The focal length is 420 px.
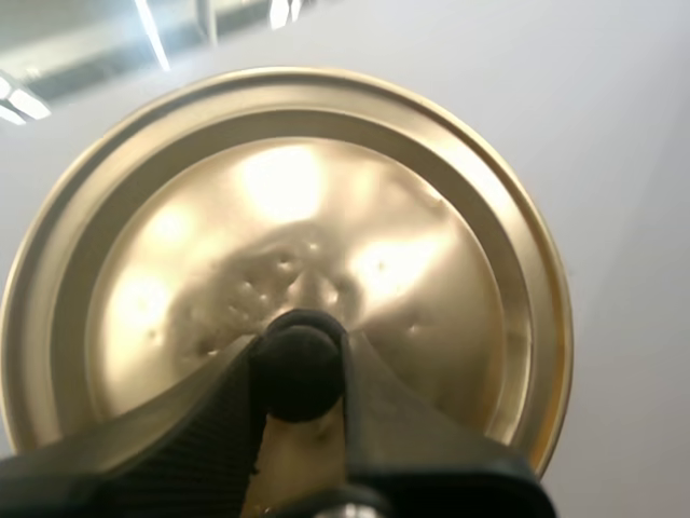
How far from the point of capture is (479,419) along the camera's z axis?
0.494 ft

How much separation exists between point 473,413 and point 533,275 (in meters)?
0.054

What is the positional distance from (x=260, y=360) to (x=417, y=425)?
0.198 ft

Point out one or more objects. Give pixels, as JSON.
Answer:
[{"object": "gold lid", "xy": [322, 205]}]

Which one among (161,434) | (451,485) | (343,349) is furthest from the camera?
(343,349)

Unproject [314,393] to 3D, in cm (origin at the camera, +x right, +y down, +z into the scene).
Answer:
(-1.1, 3.8, 11.6)

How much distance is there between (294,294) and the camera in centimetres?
14.7

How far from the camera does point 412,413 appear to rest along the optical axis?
0.245 feet

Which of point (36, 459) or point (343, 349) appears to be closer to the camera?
point (36, 459)

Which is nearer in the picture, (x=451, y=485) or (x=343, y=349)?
(x=451, y=485)

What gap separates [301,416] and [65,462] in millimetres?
64

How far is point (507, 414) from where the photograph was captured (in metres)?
0.148

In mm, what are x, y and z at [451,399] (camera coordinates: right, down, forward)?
(36, 51, 151)

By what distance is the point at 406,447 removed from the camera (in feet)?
0.198

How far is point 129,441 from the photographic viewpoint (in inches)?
2.62

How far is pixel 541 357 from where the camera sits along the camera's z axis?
0.485 feet

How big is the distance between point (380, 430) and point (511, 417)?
10.0cm

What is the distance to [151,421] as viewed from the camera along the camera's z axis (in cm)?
7.6
